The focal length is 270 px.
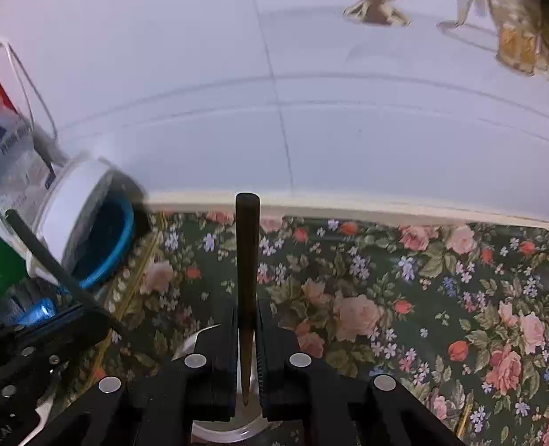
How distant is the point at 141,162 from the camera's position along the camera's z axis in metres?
0.343

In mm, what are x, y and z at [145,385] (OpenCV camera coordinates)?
(-37, 49, 64)

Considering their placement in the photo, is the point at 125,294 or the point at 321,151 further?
the point at 125,294

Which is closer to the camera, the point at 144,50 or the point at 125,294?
the point at 144,50

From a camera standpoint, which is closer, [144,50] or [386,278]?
[144,50]

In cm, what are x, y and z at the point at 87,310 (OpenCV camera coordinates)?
(-9.4, 4.4, 10.9)

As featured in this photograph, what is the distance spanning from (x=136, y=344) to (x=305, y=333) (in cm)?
20.5

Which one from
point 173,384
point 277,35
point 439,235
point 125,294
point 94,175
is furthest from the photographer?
point 125,294

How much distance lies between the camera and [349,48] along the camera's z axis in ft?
0.628

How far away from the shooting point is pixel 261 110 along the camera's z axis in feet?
0.849

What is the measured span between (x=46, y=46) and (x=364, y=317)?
1.638 feet

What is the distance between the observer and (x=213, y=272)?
33.6cm

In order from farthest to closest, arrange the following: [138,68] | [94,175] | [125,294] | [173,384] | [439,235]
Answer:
[125,294]
[439,235]
[94,175]
[138,68]
[173,384]

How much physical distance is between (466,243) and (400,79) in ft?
0.728

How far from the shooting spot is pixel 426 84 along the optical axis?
197 millimetres

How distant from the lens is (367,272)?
30.5cm

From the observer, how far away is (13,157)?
0.227m

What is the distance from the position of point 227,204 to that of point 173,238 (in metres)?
0.101

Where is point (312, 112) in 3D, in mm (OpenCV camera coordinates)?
(39, -108, 250)

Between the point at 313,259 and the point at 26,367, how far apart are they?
0.996ft

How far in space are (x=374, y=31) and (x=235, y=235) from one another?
0.299 metres

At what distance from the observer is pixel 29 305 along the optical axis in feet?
0.923

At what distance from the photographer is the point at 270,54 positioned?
209 millimetres
